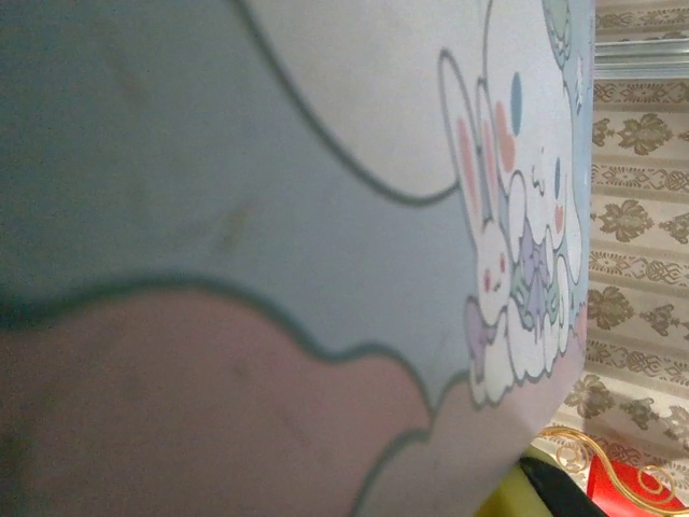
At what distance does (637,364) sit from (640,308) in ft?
0.275

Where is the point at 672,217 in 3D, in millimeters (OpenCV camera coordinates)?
(490, -64, 627)

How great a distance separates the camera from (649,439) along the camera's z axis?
0.604 metres

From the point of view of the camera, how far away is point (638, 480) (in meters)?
0.570

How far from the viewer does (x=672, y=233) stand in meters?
0.625

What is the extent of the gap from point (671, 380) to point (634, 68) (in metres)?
0.486

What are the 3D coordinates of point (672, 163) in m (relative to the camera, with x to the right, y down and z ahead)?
(0.497, -0.147, 0.637)

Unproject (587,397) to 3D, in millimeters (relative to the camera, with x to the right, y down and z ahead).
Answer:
(371, 215, 644)

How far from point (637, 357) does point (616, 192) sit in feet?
0.844

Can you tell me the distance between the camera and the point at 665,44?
0.633 m

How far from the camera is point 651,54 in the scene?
2.119 ft

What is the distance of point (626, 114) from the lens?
673 mm

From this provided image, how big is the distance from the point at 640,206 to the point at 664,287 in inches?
5.06

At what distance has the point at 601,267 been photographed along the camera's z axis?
2.163ft

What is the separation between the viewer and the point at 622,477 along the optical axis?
1.896ft

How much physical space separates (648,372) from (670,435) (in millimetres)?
89

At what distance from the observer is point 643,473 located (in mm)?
576
